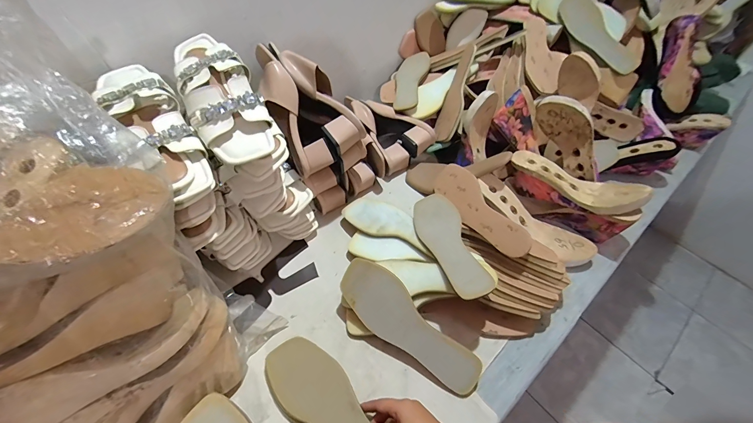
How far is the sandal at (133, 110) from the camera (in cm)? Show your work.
Endpoints: (114, 69), (208, 193)
Actual size ≈ 21.2 cm
Apparent size = √((208 − 114)² + (193 − 69)²) = 156 px
Focal length ≈ 320 px
Depth = focal length × actual size ÷ apparent size = 320 × 21.2 ÷ 156 = 43.5 cm
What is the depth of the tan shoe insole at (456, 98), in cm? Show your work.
Endpoints: (476, 46), (440, 142)
Actual size ≈ 24.0 cm
Apparent size = √((476 − 440)² + (142 − 46)²) = 103 px
Depth = focal length × actual size ÷ apparent size = 320 × 24.0 ÷ 103 = 74.6 cm
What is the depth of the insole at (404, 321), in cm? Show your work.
Endpoints: (347, 267), (471, 392)
Actual size ≈ 27.2 cm
Apparent size = √((471 − 347)² + (392 − 267)²) = 176 px
Depth = focal length × actual size ÷ apparent size = 320 × 27.2 ÷ 176 = 49.5 cm
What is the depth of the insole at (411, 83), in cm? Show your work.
Endpoints: (419, 52), (398, 111)
Actual size ≈ 15.6 cm
Apparent size = √((419 − 398)² + (111 − 52)²) = 63 px
Depth = focal length × actual size ÷ apparent size = 320 × 15.6 ÷ 63 = 79.2 cm
